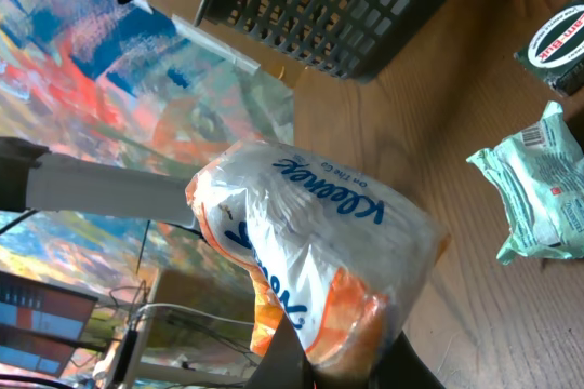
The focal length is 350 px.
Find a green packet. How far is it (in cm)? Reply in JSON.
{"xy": [563, 219], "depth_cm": 22.3}
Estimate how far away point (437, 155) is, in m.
0.391
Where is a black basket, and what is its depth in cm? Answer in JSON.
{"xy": [343, 36], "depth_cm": 51.8}
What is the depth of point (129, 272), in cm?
165.3
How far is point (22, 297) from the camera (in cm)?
135.5
